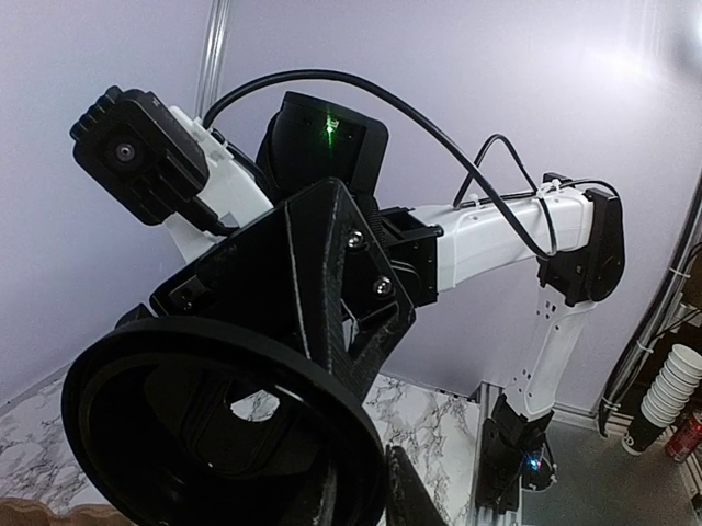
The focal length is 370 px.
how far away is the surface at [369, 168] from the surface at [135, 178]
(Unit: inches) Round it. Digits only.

6

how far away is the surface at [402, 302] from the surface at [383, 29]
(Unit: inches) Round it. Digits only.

25

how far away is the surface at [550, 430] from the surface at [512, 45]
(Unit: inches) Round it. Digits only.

28

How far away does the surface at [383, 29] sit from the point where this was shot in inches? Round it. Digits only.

23

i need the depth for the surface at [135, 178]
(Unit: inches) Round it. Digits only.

5

